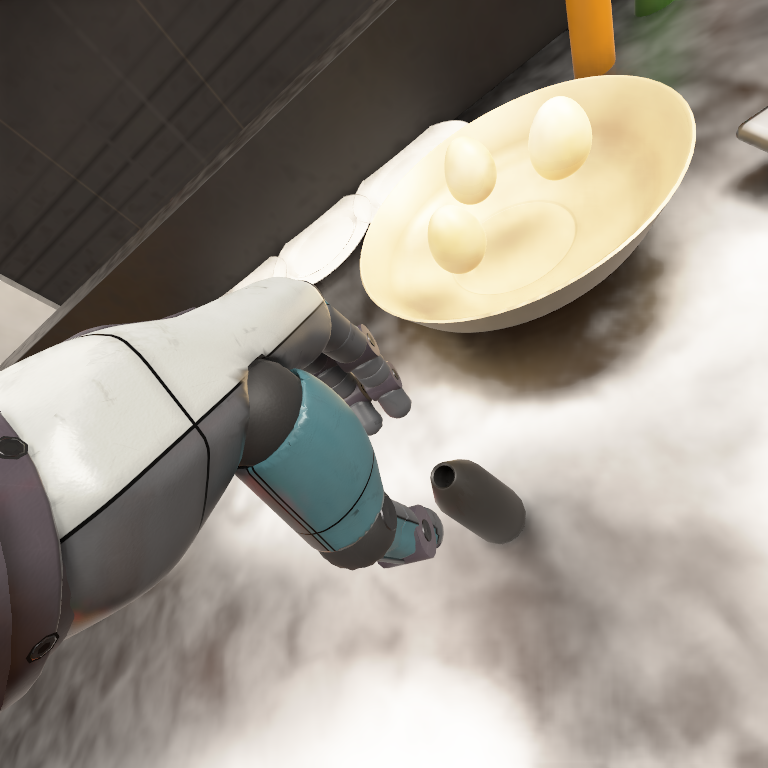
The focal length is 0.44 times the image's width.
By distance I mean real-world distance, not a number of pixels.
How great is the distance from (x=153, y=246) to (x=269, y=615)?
75.7 cm

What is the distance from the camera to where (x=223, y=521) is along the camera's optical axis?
52.4cm

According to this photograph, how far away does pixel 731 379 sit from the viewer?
0.938 ft

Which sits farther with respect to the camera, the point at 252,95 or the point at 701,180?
the point at 252,95

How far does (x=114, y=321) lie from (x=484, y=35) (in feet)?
3.23

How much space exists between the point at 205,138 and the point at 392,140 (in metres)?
1.17

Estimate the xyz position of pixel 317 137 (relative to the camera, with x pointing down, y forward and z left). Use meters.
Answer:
(-0.477, 0.698, 0.129)

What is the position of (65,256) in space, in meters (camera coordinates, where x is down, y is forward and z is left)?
(-0.588, 1.666, 1.469)

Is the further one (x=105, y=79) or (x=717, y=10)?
(x=105, y=79)

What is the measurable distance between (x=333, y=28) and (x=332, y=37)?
0.97 inches

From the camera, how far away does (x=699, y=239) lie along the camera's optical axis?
352 mm

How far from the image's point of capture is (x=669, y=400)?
0.30m

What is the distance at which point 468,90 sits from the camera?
2.298ft

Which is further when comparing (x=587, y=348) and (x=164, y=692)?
(x=164, y=692)

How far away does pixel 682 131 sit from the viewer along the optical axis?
0.32m

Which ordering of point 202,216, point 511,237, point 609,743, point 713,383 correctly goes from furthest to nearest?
point 202,216 > point 511,237 > point 713,383 > point 609,743

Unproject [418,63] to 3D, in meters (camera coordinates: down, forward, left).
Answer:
(-0.579, 0.653, -0.062)

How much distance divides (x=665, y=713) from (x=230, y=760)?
38.6 cm

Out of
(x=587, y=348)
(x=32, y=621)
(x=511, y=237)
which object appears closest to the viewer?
(x=32, y=621)

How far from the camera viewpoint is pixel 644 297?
354 mm

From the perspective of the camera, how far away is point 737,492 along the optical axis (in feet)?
0.83

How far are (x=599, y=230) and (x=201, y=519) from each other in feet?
1.53

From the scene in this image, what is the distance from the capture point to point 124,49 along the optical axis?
4.077ft
